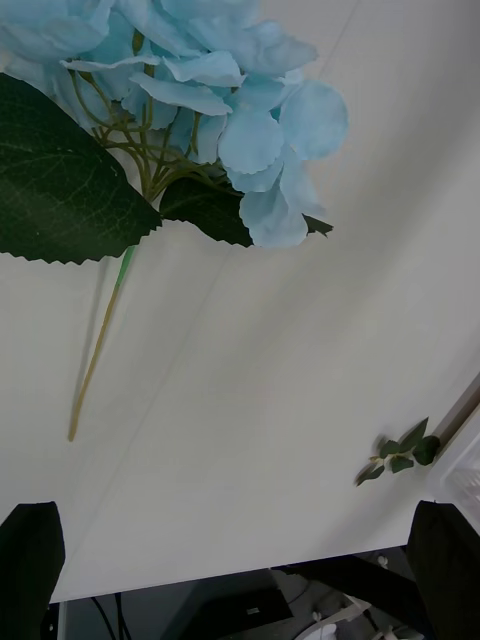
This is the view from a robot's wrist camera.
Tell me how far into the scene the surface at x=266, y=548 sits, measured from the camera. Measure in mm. The surface at x=266, y=548 sits about 499 millimeters away.
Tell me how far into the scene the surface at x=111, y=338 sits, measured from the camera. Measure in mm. The surface at x=111, y=338 sits about 258 millimeters away.
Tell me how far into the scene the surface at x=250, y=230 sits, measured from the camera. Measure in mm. The surface at x=250, y=230 sits about 187 millimeters away.
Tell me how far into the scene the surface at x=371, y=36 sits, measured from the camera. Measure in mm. The surface at x=371, y=36 sits about 233 millimeters away.
